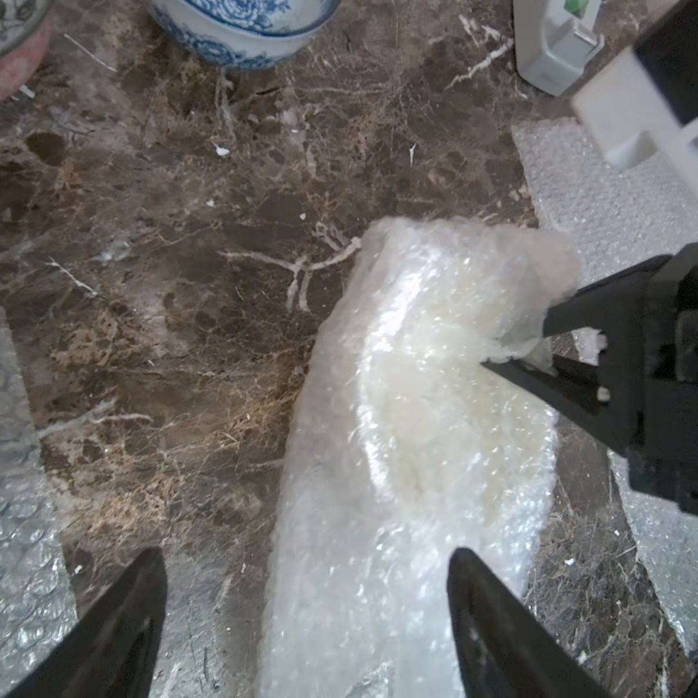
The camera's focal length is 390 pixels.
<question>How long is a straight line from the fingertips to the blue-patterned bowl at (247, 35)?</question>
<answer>Roughly 7.9 inches.</answer>
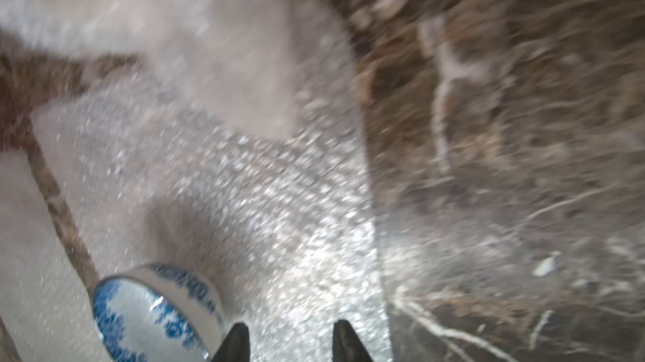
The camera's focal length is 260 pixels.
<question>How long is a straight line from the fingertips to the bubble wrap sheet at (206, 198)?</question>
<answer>Roughly 5.1 inches.</answer>
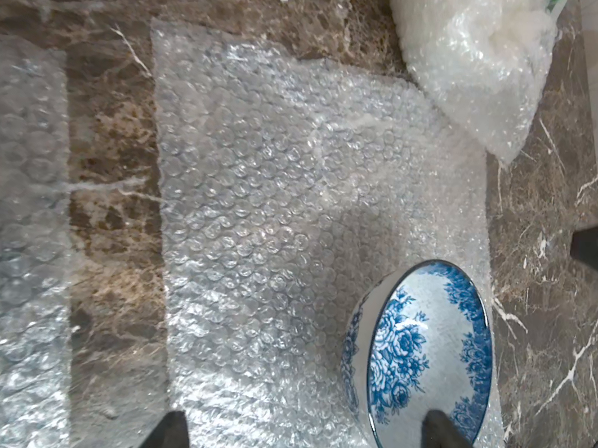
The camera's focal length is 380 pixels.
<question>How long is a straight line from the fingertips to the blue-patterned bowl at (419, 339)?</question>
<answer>Roughly 6.7 inches.</answer>
